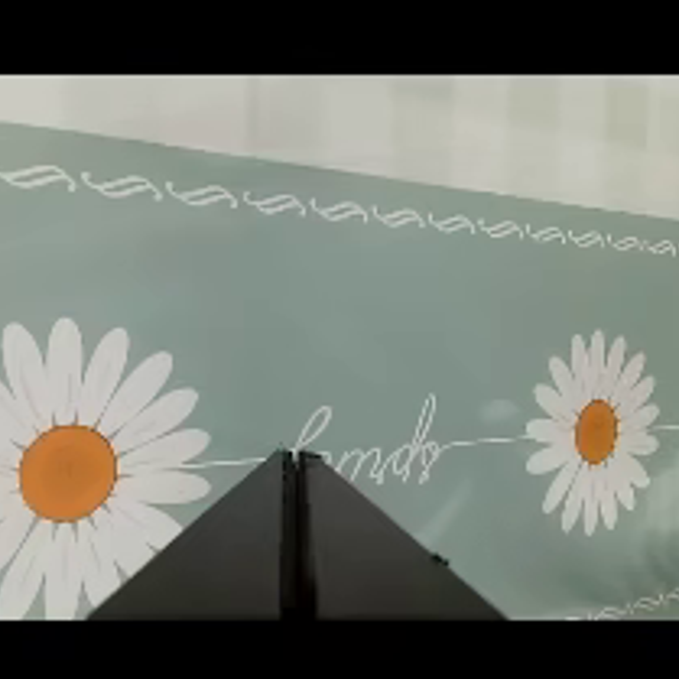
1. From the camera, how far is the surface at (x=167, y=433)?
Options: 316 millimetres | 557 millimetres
316 millimetres
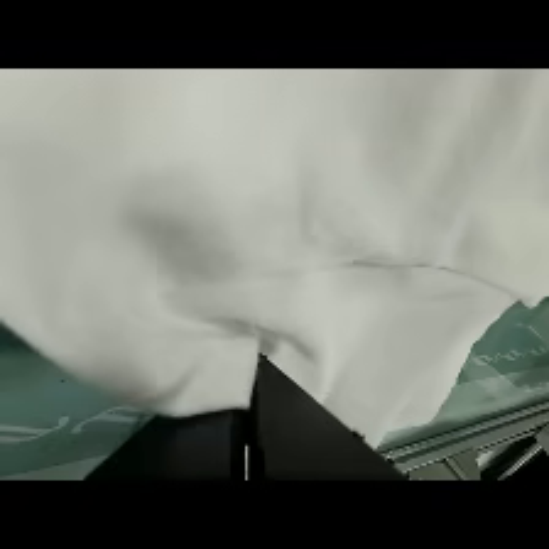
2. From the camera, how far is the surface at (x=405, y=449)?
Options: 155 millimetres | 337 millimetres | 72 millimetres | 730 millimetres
337 millimetres
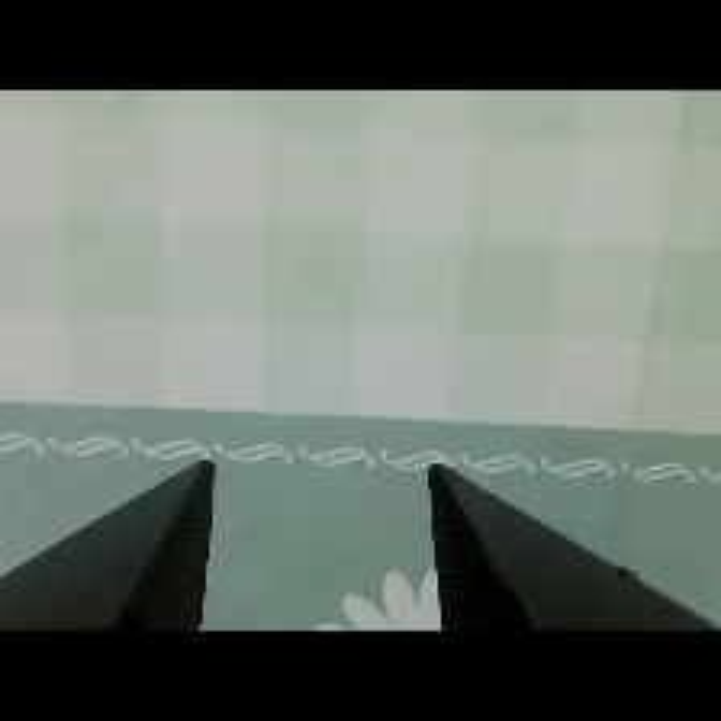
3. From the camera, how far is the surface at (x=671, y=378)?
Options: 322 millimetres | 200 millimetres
322 millimetres
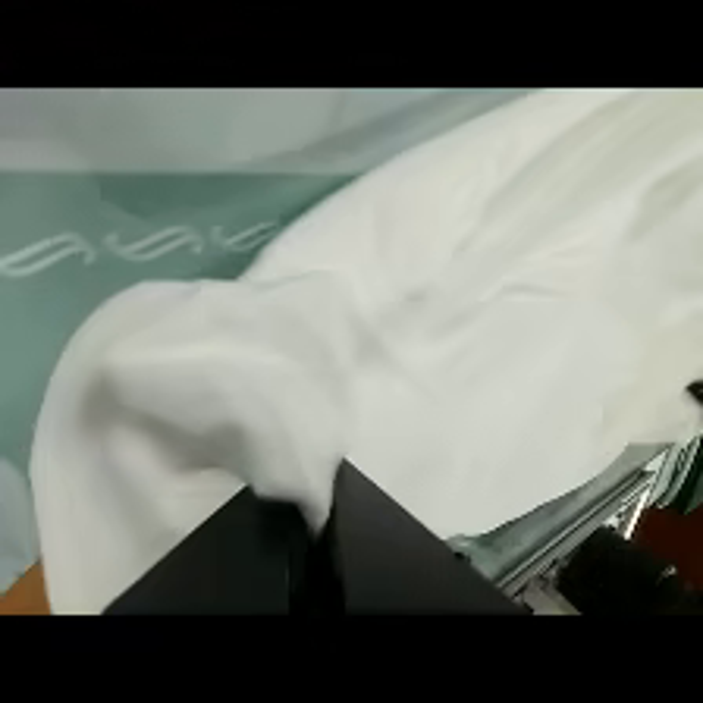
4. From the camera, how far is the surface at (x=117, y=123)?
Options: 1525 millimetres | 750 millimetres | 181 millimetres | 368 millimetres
181 millimetres
